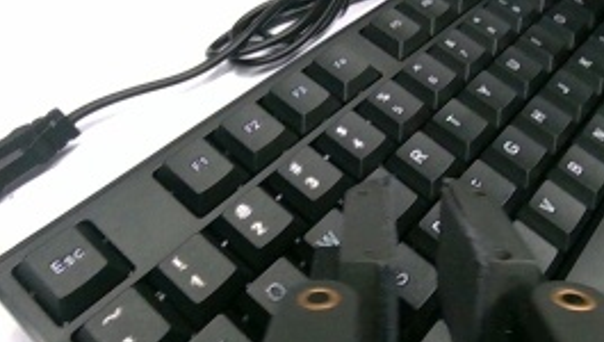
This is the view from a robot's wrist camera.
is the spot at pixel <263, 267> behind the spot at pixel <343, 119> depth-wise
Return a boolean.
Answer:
false
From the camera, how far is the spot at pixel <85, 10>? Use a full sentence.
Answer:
The depth of the spot at pixel <85, 10> is 20.4 cm.
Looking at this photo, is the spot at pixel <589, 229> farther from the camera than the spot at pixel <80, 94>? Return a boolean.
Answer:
false
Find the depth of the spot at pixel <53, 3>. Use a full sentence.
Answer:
The depth at the spot at pixel <53, 3> is 20.5 cm.
